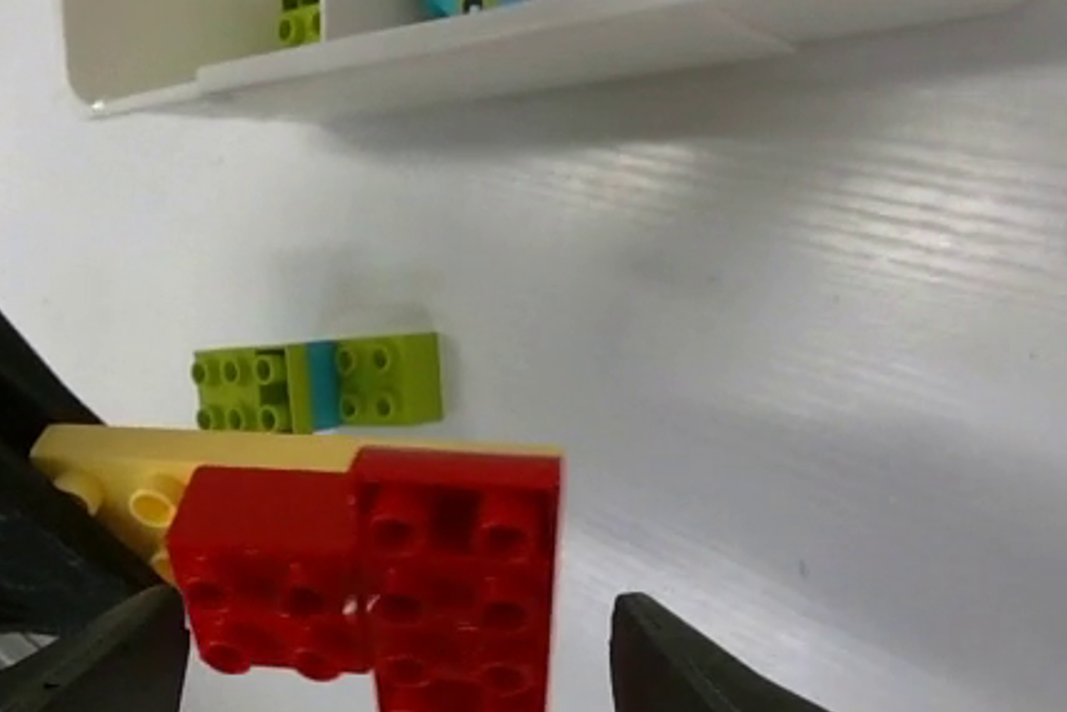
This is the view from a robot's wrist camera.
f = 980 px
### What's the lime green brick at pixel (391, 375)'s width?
3.5 cm

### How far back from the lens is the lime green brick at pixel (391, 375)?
33.5 cm

